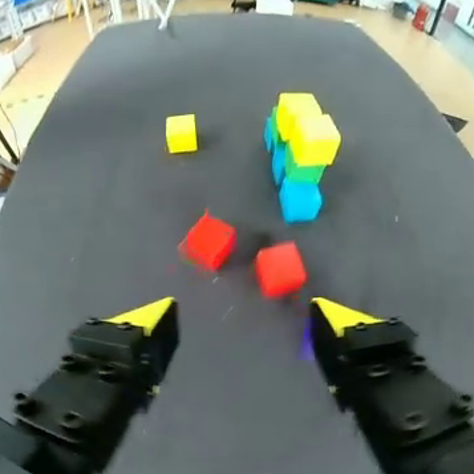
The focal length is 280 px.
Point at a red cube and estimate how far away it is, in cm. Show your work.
Pixel: (282, 274)
Edges: (258, 276), (302, 264)
Size in the image = √((302 - 258)² + (276 - 264)²) = 46 px
Physical size ≈ 3.3 cm
Distance from the camera = focal length · physical size / size in the image = 280 · 3.3 / 46 = 20.1 cm
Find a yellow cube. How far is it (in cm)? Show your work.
Pixel: (182, 138)
Edges: (179, 116), (183, 152)
Size in the image = √((183 - 179)² + (152 - 116)²) = 36 px
Physical size ≈ 4.0 cm
Distance from the camera = focal length · physical size / size in the image = 280 · 4.0 / 36 = 31.1 cm
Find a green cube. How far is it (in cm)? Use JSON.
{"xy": [300, 174], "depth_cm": 23.2}
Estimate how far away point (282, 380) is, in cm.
17.7
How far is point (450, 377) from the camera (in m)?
0.169
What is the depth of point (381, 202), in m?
0.278
